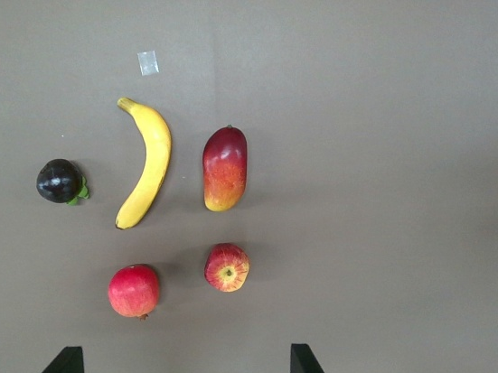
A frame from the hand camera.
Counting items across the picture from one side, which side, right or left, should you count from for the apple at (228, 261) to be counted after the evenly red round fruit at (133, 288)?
left

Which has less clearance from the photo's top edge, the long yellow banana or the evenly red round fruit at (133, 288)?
the long yellow banana

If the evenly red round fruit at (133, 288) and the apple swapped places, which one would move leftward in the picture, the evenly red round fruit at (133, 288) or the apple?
the apple

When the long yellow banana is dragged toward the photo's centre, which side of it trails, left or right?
left

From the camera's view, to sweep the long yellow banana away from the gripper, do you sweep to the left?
yes

